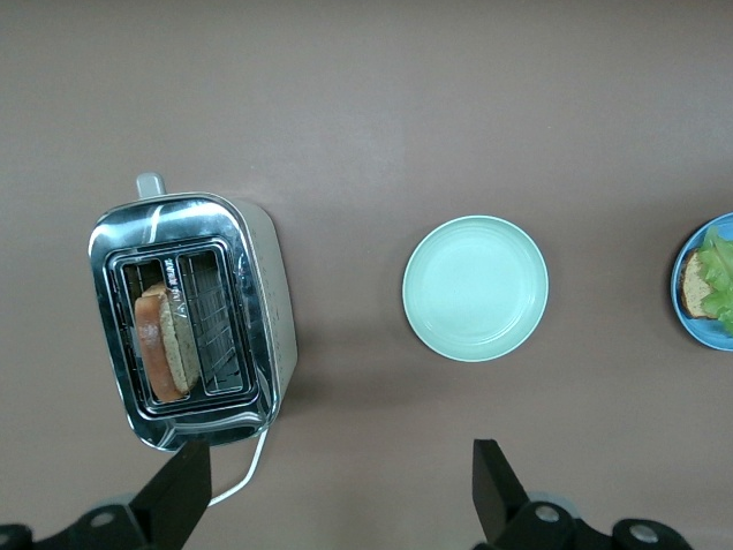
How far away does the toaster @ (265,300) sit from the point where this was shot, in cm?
43.7

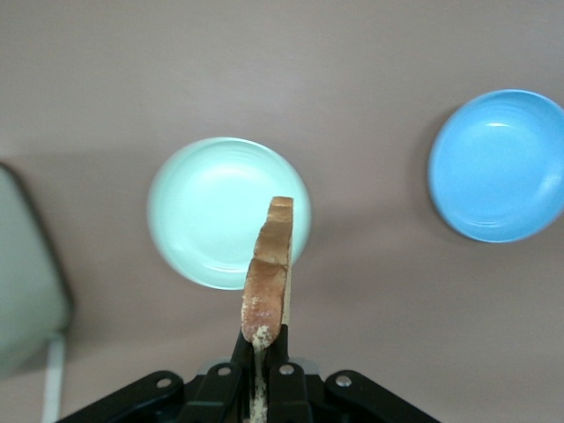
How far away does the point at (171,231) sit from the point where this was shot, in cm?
45.4

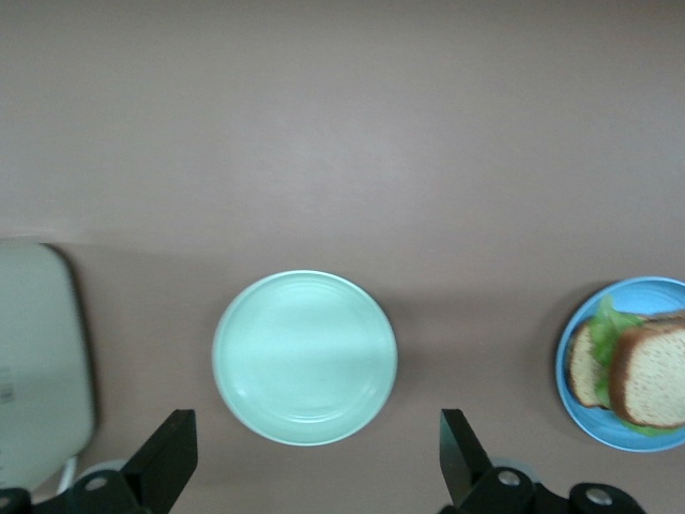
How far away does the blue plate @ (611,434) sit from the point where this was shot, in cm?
47.3

